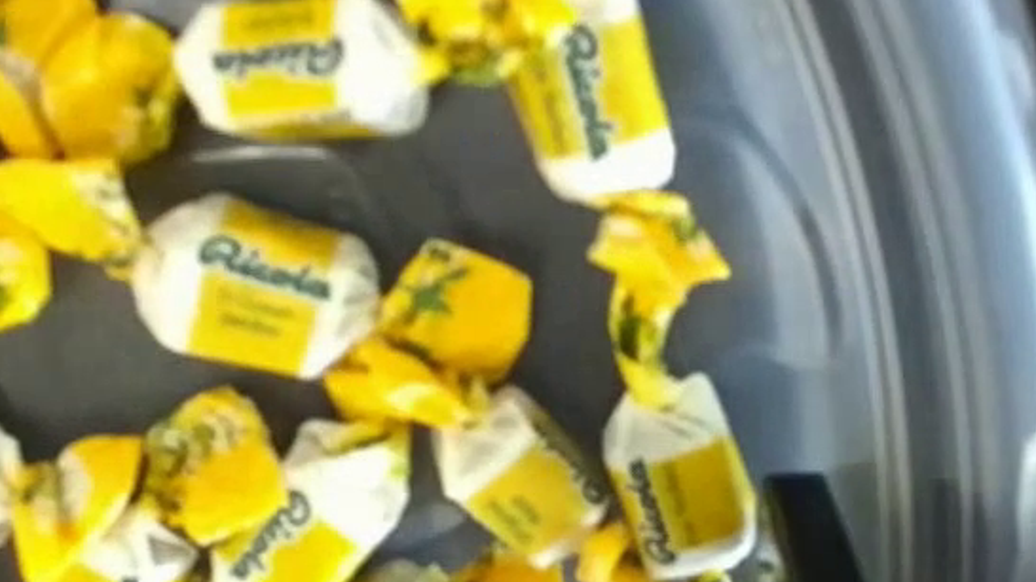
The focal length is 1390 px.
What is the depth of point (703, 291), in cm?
17.8
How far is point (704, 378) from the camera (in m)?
0.182
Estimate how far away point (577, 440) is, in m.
0.188
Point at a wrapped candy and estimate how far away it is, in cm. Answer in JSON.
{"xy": [260, 279], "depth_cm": 16.8}
